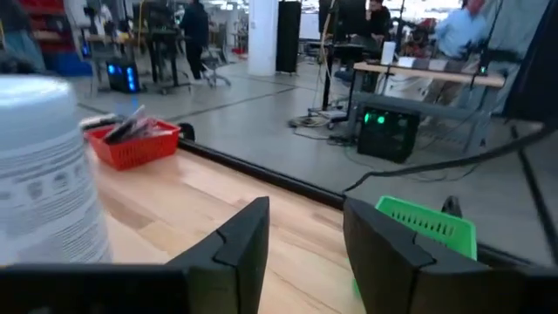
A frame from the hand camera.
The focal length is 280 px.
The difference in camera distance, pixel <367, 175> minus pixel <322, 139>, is -3 feet.
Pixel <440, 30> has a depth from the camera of 11 feet.
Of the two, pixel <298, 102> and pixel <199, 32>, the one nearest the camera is pixel <199, 32>.
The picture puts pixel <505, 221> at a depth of 7 feet.
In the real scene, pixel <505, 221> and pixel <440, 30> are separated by 8 feet, point to point.
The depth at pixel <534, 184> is 8 feet.
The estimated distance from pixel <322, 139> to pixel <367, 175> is 3 feet.
